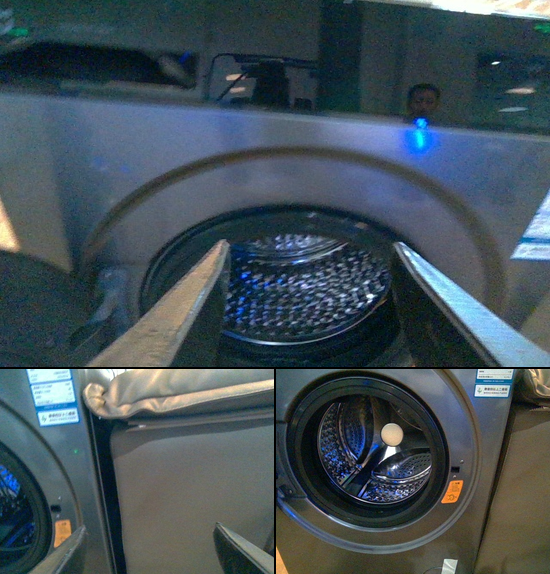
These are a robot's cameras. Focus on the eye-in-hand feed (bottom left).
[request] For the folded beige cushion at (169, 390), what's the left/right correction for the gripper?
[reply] It comes to 0.050 metres right.
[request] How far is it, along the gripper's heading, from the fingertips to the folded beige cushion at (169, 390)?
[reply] Looks like 0.251 metres.
